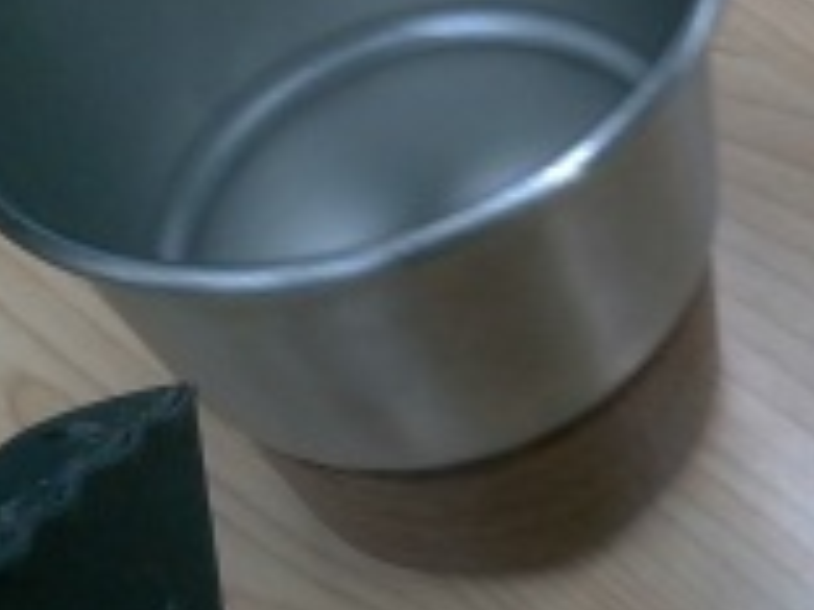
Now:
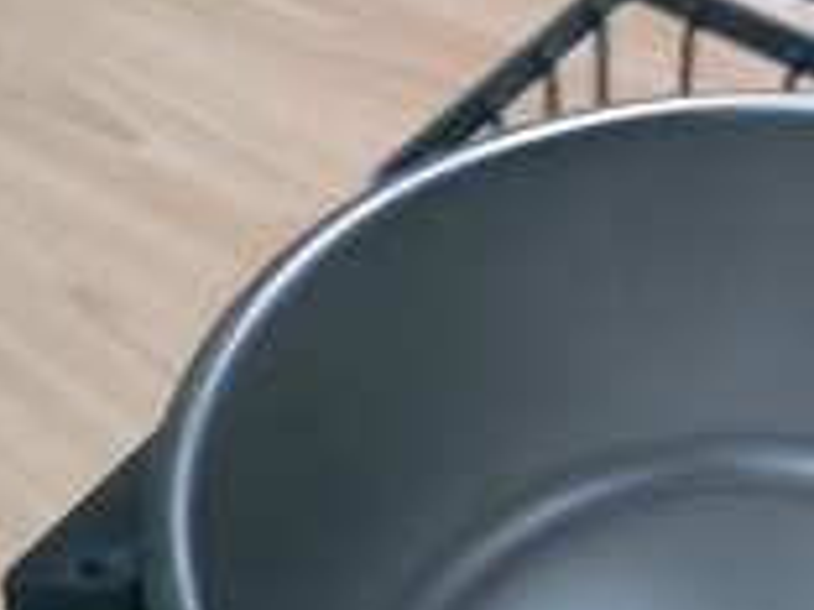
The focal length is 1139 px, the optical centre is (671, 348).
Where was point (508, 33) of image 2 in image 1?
out of view
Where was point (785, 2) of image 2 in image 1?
out of view
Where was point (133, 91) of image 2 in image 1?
out of view
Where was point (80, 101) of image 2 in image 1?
out of view
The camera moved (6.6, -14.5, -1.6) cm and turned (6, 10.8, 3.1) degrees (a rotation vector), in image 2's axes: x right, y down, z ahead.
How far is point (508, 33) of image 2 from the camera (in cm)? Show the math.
Same point in image 1: out of view, so can't triangulate
Depth ≈ 40.9 cm
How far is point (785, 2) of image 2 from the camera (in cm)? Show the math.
Same point in image 1: out of view, so can't triangulate
Depth ≈ 42.9 cm
